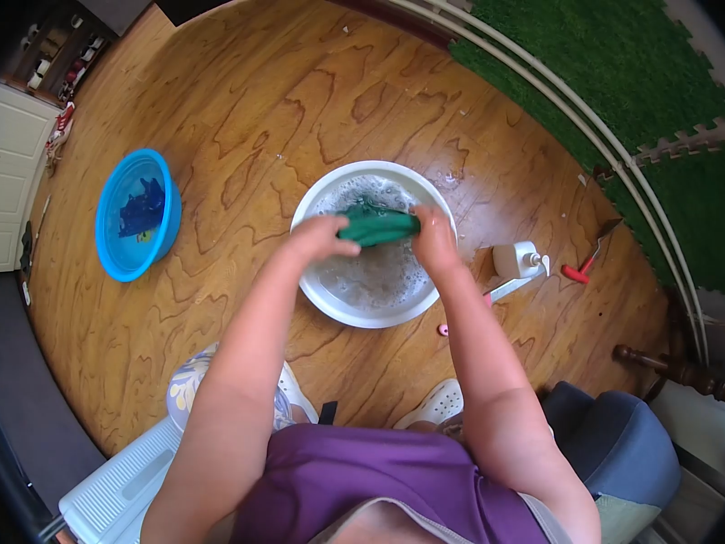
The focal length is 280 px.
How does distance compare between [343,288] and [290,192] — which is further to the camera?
[290,192]

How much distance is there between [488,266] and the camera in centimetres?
66.5

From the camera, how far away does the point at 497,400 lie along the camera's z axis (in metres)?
0.28

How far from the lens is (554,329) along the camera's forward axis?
66.9 cm

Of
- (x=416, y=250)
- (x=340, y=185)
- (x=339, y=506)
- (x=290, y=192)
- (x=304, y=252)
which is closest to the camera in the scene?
(x=339, y=506)

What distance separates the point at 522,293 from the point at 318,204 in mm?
568

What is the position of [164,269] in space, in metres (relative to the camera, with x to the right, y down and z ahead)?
(-0.607, -0.011, 0.691)

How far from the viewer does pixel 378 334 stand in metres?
0.67

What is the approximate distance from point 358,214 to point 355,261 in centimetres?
10.1

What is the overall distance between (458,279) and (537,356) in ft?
1.75

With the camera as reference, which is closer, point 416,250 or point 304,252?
point 304,252

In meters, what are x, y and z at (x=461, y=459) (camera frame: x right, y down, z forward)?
(0.107, 0.206, 0.239)

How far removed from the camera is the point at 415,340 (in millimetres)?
675

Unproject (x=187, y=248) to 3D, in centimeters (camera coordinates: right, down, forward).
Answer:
(-50.2, -6.9, 68.2)

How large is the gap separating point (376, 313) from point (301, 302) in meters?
0.21

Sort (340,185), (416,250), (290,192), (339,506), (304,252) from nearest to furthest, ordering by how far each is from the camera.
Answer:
(339,506)
(304,252)
(416,250)
(340,185)
(290,192)

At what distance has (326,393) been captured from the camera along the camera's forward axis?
0.68 m

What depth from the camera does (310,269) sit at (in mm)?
582

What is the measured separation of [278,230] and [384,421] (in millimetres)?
581

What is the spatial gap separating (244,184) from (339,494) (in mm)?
710

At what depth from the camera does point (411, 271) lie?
1.965ft

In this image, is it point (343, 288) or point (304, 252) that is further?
point (343, 288)

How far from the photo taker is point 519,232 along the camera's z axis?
26.06 inches
